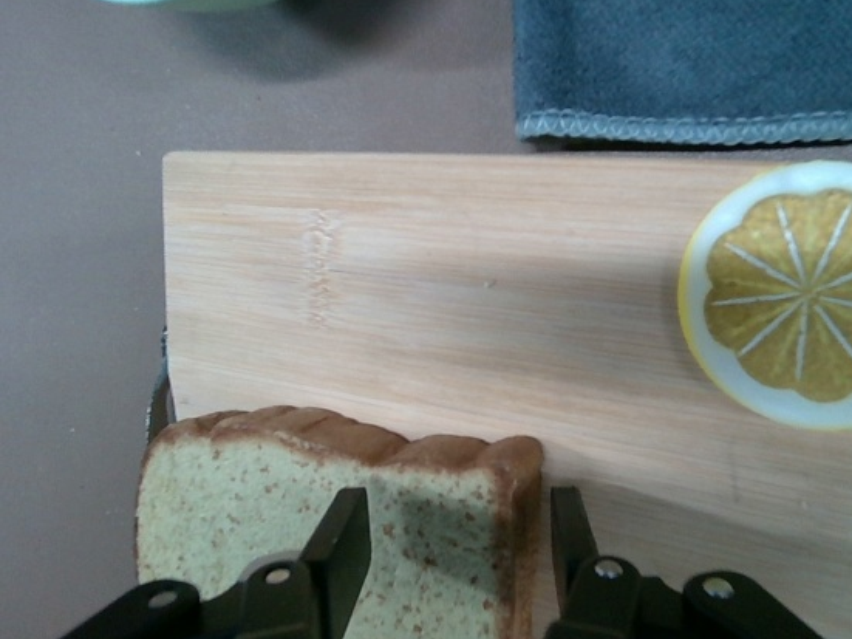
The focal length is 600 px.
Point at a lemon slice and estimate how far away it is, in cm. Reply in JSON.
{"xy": [829, 287], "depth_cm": 12.8}
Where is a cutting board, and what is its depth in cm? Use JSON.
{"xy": [489, 297], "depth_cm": 16.3}
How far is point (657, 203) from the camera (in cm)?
14.4
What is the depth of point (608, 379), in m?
0.153
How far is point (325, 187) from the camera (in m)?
0.181
